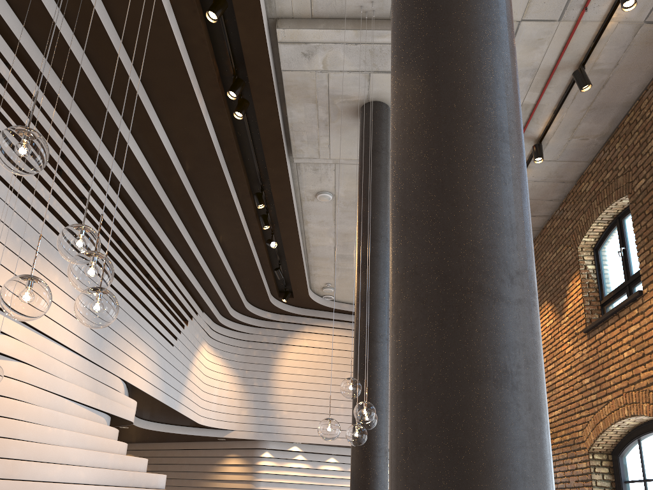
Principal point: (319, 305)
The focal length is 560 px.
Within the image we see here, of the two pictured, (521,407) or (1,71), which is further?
(1,71)

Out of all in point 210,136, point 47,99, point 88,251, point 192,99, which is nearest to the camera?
point 88,251

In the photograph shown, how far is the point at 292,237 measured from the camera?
10.3 m

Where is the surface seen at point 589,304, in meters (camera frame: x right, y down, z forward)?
(3.92, -0.03, 8.17)

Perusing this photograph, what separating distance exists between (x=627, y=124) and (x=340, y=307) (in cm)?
805

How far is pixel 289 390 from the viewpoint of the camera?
1358 cm

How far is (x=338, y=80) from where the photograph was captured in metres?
6.54

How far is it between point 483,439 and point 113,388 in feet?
23.8

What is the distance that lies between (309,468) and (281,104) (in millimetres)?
9399

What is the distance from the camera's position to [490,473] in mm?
1157

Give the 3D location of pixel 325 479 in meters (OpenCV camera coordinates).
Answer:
(0.14, 4.31, 13.97)

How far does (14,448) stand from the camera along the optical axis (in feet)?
17.2

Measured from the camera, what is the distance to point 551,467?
125cm

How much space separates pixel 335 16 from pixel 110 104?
268 cm

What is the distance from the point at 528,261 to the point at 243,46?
5535 millimetres

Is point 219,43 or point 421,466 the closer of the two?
point 421,466

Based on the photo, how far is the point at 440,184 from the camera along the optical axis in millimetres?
1406

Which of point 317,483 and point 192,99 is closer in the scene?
point 192,99

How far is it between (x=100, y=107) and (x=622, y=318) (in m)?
6.70

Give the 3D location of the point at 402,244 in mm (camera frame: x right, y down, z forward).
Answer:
(212, -157, 1442)

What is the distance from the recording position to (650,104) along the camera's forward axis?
6529mm

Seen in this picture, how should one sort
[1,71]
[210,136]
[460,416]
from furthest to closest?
[210,136] > [1,71] > [460,416]

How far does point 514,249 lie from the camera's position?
135 cm
